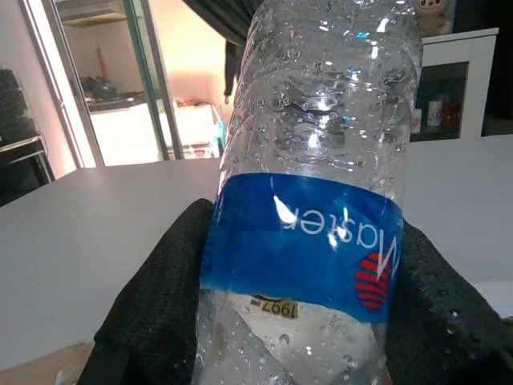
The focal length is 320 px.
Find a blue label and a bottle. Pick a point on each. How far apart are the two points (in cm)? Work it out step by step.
Blue label: at (294, 237), depth ~ 6.5 cm
Bottle: at (301, 254), depth ~ 6.4 cm
Offset in the image plane ~ 0.4 cm
Depth offset = 6.5 - 6.4 = 0.1 cm
Total distance = sqrt(offset in the image plane**2 + depth offset**2) = sqrt(0.4**2 + 0.1**2) = 0.4 cm
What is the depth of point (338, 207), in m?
0.066
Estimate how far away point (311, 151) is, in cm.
7.4
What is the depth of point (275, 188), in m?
0.067
